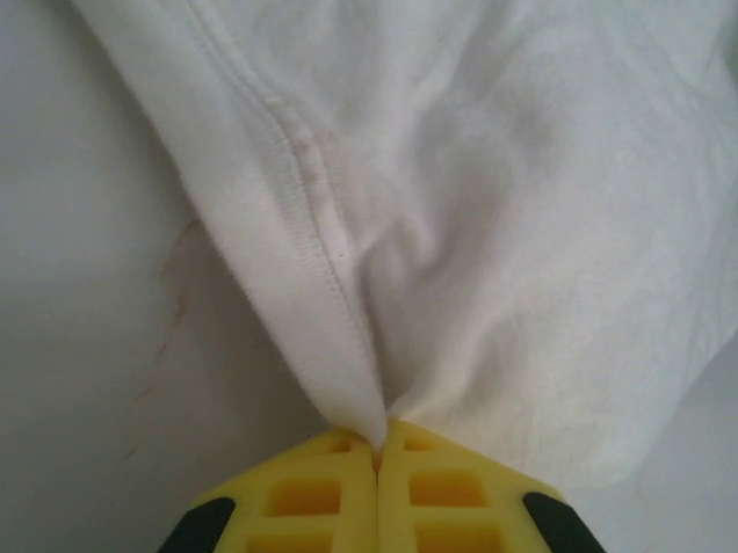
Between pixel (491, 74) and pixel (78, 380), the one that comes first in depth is pixel (78, 380).
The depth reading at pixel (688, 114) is 138 mm.
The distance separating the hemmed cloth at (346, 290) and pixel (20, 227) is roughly 68 mm.
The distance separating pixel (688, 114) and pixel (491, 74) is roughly 71 mm.
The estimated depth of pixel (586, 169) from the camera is 110 mm.
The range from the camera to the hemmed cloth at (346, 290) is 96 mm.
